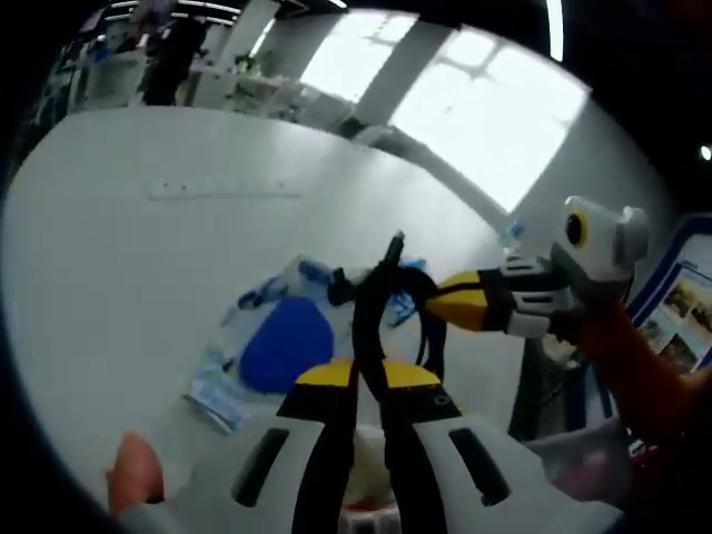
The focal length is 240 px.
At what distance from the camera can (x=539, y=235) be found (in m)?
1.744

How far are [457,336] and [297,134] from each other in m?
0.855

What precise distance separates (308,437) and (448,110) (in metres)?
2.855

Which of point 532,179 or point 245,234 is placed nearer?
point 245,234

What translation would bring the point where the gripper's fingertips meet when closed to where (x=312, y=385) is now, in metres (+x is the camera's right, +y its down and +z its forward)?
(-0.018, -0.002, -0.043)

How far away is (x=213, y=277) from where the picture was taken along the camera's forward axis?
8.53 inches

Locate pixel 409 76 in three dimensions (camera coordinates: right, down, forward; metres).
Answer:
(0.553, -2.300, 2.228)

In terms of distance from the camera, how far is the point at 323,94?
6.668 feet

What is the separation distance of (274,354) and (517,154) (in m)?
2.496

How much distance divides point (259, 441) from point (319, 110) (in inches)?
105.16

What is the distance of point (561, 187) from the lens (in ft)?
5.038

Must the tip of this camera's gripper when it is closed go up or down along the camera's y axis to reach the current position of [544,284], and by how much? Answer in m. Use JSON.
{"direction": "up", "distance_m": 0.031}

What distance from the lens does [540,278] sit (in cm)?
16.1

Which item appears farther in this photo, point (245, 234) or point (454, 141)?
point (454, 141)

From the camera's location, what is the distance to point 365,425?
18.7cm

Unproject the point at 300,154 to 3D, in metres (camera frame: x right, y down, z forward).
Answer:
(-0.190, -0.317, 0.628)

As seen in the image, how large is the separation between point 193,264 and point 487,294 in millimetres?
287

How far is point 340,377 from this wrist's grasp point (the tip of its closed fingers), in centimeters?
3.7

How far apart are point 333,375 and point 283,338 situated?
13.1 centimetres

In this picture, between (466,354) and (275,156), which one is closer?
(466,354)

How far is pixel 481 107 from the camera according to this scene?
1.889m

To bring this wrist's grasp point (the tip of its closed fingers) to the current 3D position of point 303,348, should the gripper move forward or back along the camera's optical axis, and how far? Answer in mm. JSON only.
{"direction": "forward", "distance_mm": 81}

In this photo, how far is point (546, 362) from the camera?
1205 millimetres

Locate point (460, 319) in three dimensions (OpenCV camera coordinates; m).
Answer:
(0.069, 0.042, 0.159)

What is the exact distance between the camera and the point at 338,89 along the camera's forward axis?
2.896 meters

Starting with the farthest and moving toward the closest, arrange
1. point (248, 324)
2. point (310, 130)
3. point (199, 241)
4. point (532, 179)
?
point (532, 179) → point (310, 130) → point (199, 241) → point (248, 324)

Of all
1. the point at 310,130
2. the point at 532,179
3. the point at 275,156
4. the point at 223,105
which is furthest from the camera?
the point at 223,105
